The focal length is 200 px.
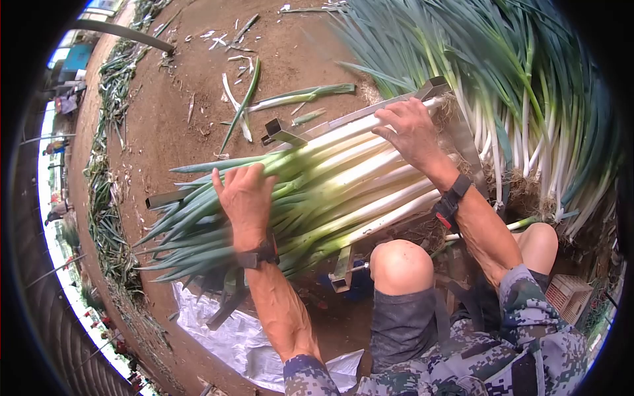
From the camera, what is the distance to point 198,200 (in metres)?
0.409

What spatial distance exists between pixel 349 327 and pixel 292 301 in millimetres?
681

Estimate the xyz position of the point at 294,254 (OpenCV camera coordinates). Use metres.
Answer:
(-0.065, 0.097, 0.443)

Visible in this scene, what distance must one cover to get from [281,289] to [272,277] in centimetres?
2.5

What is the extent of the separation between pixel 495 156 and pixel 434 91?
0.319m

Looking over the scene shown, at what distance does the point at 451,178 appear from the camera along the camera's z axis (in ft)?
0.900

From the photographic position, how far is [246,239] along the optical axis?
29.3 centimetres

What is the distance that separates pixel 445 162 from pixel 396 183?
18.3 cm

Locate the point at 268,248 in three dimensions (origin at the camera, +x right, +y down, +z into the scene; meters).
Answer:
(-0.085, 0.058, 0.301)

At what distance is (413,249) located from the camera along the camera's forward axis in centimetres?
29.3

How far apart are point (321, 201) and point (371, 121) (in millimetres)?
218

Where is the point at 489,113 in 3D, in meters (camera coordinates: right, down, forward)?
(0.507, -0.298, 0.413)

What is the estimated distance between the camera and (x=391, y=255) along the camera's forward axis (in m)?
0.298

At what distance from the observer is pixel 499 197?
476 millimetres

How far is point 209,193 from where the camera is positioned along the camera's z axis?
0.417 meters

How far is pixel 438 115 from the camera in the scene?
0.366 metres

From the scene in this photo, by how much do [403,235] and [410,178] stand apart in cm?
30.7

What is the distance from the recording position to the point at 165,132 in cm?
79.1
